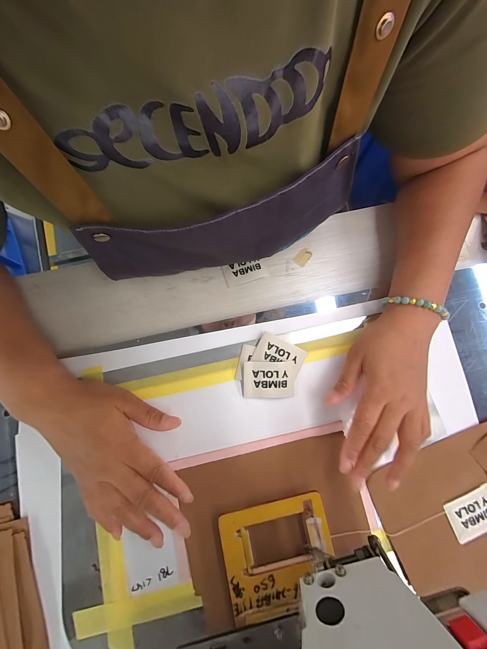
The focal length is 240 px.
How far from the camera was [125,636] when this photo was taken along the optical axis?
0.794 ft

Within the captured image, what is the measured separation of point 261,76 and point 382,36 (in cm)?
7.8

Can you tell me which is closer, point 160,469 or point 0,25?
point 0,25

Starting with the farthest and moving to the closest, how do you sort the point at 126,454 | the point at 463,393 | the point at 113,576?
1. the point at 463,393
2. the point at 113,576
3. the point at 126,454

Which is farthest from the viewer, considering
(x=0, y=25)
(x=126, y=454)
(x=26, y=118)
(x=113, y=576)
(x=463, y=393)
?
(x=463, y=393)

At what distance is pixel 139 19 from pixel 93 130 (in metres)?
0.064

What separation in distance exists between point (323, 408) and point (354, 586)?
139 millimetres

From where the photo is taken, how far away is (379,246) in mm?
328

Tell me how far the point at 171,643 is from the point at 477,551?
328mm

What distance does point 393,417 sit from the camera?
0.749 ft

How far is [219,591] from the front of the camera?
0.247m

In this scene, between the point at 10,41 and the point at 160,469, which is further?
the point at 160,469

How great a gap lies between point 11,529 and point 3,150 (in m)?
0.341

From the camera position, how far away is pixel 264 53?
0.142 metres

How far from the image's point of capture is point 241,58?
14.1 centimetres

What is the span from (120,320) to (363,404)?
0.292 m

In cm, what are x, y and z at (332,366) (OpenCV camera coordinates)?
(10.4, 4.8, 28.2)

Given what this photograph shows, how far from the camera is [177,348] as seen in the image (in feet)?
0.935

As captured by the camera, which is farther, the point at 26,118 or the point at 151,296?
the point at 151,296

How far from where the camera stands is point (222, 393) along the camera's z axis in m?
0.280

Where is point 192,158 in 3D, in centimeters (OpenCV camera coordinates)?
(-3.8, -12.6, 18.3)

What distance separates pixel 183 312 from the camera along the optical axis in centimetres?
31.0

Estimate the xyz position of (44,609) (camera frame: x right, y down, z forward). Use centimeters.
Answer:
(-19.6, 28.1, 23.9)
